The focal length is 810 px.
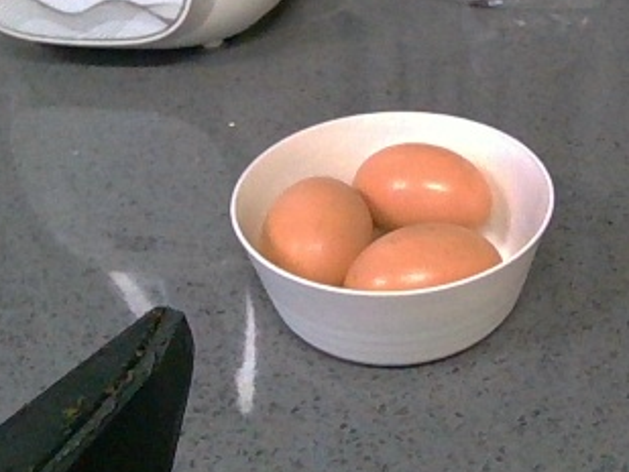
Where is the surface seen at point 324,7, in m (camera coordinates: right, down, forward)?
(0.008, -0.173, 0.604)

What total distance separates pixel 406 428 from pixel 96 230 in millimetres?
182

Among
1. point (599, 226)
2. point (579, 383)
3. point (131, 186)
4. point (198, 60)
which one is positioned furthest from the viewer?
point (198, 60)

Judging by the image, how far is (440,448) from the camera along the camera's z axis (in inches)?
10.46

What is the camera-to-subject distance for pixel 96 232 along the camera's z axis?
0.386 meters

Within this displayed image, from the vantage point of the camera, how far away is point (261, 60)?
528 mm

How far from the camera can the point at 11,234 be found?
1.285ft

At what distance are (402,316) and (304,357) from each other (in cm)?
5.4

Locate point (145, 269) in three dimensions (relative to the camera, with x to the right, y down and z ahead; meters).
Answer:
(-0.070, 0.013, 0.359)

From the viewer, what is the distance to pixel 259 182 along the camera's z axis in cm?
32.4

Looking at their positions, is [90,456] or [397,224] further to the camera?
[397,224]

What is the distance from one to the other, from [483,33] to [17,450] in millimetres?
508

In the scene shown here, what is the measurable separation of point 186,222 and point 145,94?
14.6 cm

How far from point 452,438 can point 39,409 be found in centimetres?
20.2

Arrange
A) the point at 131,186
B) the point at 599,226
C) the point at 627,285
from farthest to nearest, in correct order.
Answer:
1. the point at 131,186
2. the point at 599,226
3. the point at 627,285

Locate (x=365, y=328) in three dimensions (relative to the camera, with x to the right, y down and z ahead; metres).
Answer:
(0.018, 0.030, 0.274)

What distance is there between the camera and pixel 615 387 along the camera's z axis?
27.6 cm

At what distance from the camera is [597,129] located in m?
0.420

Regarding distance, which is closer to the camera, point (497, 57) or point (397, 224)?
point (397, 224)

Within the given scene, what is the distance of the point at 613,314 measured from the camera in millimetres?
305

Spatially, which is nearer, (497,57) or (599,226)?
(599,226)

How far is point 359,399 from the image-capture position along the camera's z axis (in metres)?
0.287

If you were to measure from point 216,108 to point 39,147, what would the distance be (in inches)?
3.76
